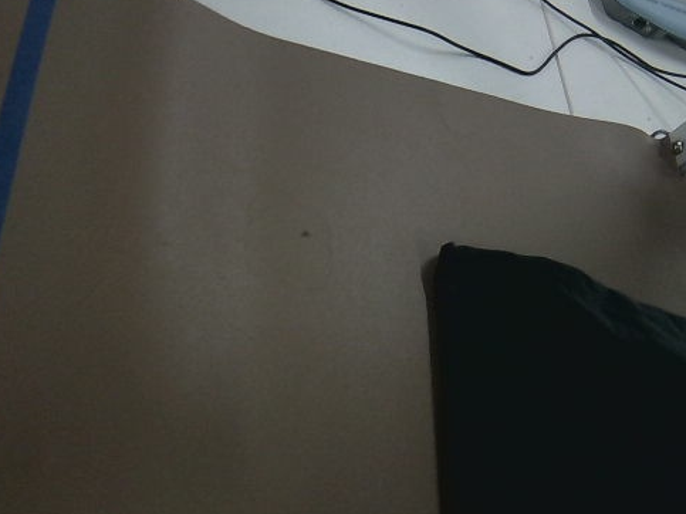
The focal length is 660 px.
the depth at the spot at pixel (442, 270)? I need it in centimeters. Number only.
30.5
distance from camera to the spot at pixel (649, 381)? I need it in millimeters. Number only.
317
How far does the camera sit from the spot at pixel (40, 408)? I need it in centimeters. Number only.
22.0
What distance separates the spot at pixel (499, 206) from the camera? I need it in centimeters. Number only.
34.2
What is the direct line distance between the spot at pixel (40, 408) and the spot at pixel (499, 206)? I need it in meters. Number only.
0.231
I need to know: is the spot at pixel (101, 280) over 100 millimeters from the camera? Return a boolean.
True
